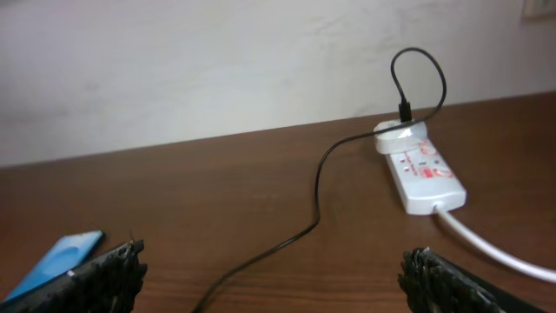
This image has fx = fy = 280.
Q1. narrower than 4in, the white adapter at (431, 190)? (Y/N)
A1. Y.

Q2. How far is the white adapter at (431, 190) from the phone at (76, 246)? A rough figure will do.
A2. Around 19in.

Q3. Camera-to-phone range? A rough figure will do.
A3. Close to 16in.

